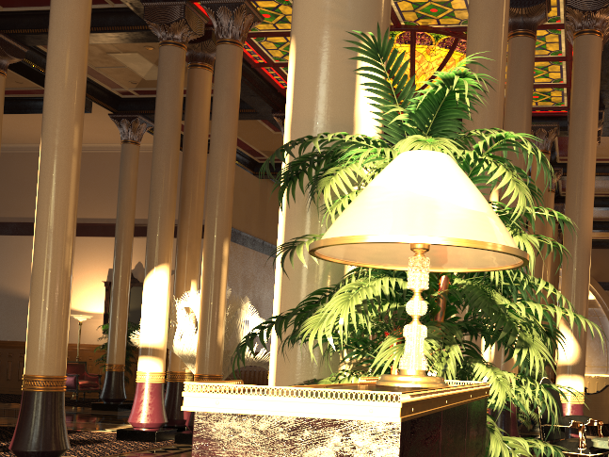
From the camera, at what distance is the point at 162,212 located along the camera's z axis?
38.0 feet

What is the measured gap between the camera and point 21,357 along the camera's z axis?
21.7 m

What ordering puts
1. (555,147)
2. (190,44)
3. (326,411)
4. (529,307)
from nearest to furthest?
(326,411)
(529,307)
(190,44)
(555,147)

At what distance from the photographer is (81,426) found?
13.0m

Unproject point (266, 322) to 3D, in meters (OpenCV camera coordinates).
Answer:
(-0.11, 0.27, 2.41)

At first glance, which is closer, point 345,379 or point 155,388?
point 345,379

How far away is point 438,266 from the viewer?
175 cm

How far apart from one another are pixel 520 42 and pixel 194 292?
18.6 feet

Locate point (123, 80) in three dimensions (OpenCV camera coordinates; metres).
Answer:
(-3.31, -2.67, 16.48)

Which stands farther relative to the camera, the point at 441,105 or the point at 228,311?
the point at 228,311

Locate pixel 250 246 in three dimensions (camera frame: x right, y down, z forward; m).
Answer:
(-1.36, 0.50, 21.95)

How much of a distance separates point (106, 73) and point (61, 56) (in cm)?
814

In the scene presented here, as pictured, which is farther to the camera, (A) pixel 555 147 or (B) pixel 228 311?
(A) pixel 555 147

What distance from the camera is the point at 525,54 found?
1034 centimetres

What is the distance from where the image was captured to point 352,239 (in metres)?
1.41

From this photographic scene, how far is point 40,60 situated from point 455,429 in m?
15.2

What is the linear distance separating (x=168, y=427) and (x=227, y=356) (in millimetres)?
1313

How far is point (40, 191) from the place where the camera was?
8.11 metres

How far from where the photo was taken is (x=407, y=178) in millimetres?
1486

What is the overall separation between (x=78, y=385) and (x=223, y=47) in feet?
33.8

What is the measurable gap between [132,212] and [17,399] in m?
5.42

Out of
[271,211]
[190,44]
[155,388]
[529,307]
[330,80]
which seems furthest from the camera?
[271,211]

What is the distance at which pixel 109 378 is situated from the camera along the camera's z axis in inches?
661
